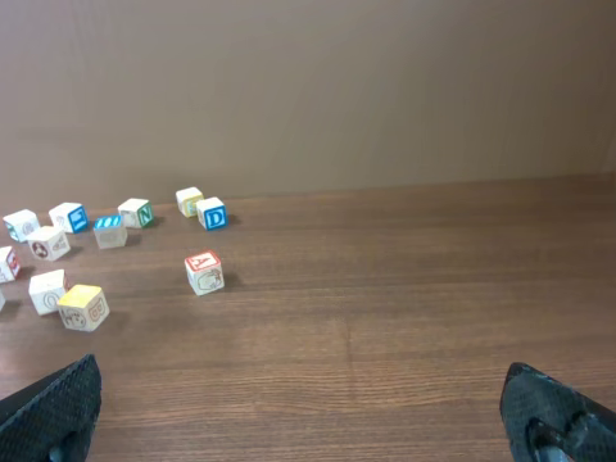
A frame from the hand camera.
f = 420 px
depth reading for the pale cube @ [81, 306] ... 37.2 centimetres.
left or right the pale cube @ [81, 306] ... Left.
